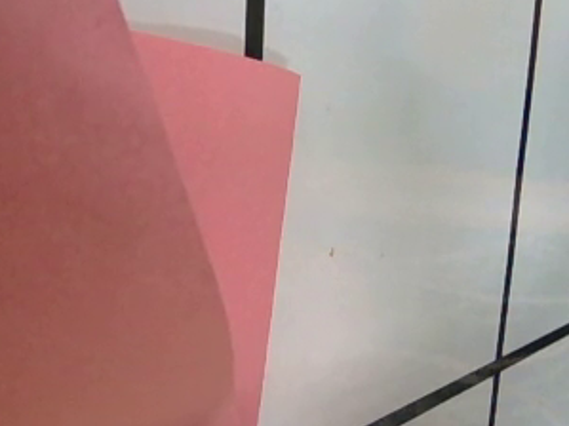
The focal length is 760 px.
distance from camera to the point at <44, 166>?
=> 7.5cm
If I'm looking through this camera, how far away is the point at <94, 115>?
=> 8.0cm
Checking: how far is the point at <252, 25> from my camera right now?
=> 10.7cm
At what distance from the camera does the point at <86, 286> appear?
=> 8.2cm
